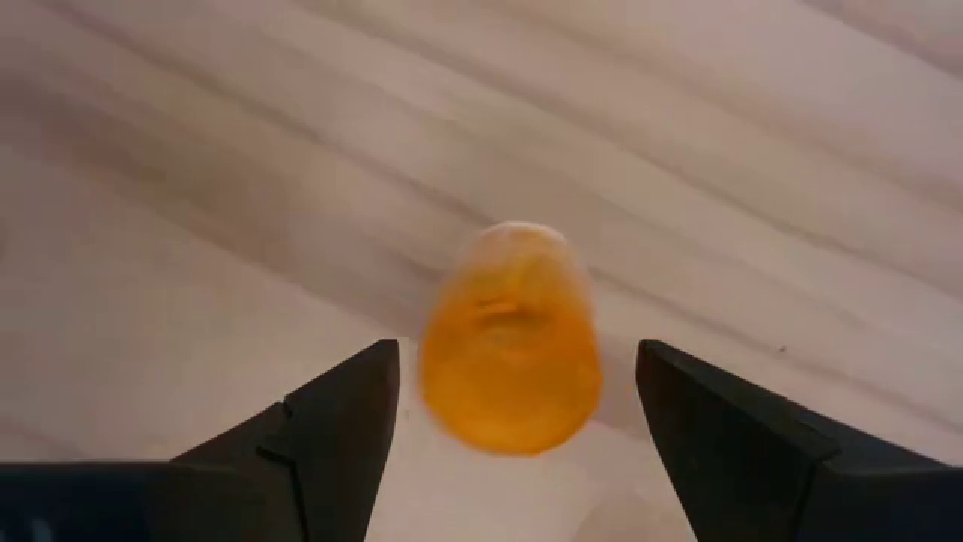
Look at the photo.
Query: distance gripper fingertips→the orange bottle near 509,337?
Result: 15 mm.
